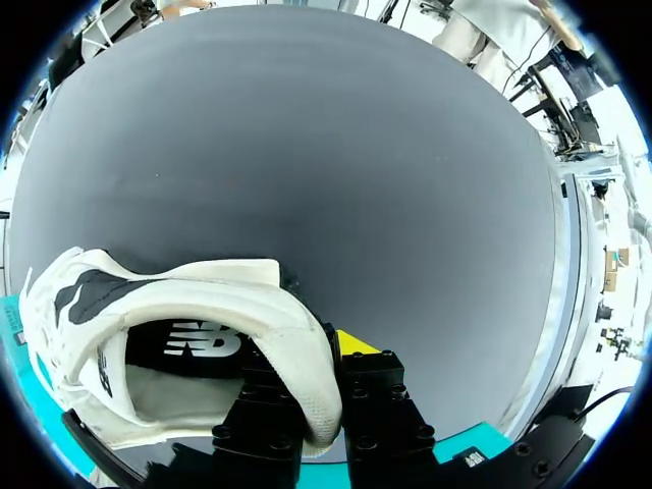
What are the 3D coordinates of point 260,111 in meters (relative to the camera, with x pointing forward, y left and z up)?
(0.165, 0.060, 0.129)

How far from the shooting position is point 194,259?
15.5 centimetres

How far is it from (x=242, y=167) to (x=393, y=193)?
5.28 inches

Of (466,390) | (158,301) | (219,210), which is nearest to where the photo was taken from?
(158,301)

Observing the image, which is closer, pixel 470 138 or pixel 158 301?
pixel 158 301

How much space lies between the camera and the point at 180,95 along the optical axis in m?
0.15

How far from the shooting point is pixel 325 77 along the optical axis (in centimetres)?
17.6

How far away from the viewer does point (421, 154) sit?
0.19 metres

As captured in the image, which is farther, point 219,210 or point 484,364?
point 484,364

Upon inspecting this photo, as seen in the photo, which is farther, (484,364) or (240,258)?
(484,364)

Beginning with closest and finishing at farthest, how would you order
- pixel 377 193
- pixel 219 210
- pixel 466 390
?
pixel 219 210, pixel 377 193, pixel 466 390

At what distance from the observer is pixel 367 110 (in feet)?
0.60

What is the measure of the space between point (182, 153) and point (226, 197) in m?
0.07

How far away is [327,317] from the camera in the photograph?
172 millimetres

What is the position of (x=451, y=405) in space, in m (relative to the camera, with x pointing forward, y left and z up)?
(0.198, -0.176, -0.215)

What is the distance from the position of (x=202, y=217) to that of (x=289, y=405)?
6.07 inches

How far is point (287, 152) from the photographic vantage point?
16.9 centimetres

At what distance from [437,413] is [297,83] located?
427 millimetres

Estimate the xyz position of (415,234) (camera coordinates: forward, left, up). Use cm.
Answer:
(18.6, -8.4, 1.4)

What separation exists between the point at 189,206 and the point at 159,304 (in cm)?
11.3

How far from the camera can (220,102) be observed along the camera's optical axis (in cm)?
15.8

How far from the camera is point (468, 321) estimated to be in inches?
7.79

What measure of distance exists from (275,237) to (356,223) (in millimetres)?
67
